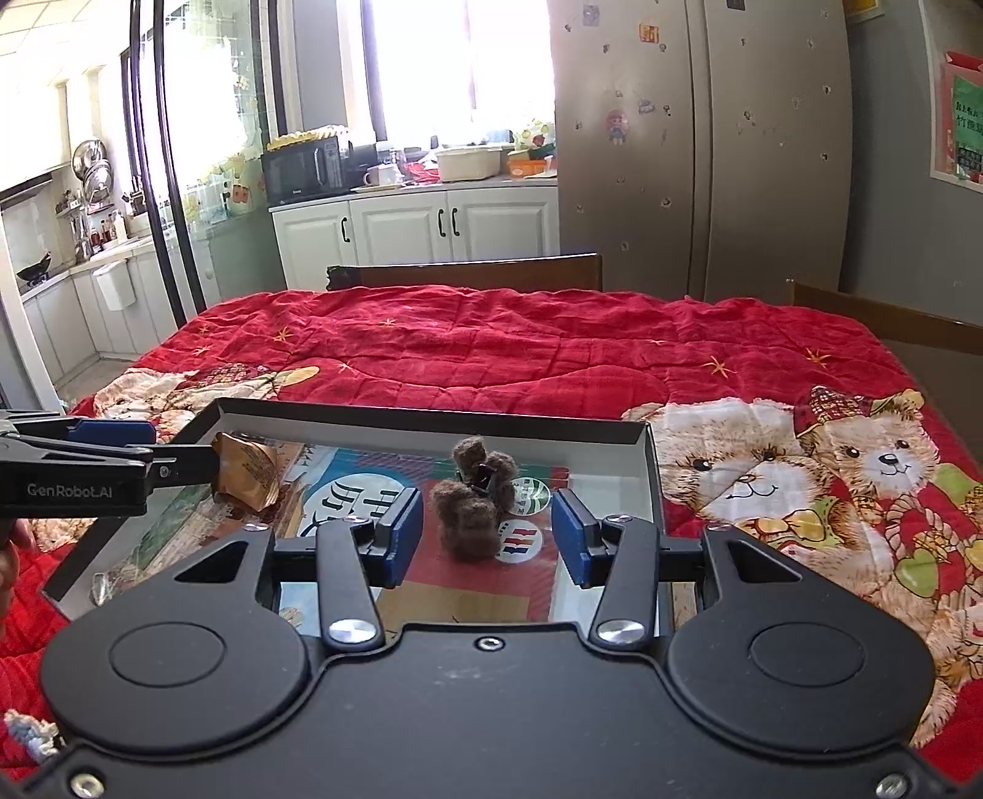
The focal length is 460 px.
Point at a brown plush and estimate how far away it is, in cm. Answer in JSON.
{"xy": [469, 517], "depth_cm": 20.1}
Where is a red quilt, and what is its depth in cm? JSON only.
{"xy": [790, 428], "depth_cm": 28.7}
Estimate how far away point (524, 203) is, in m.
1.613
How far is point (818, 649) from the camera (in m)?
0.042
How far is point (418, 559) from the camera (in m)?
0.226
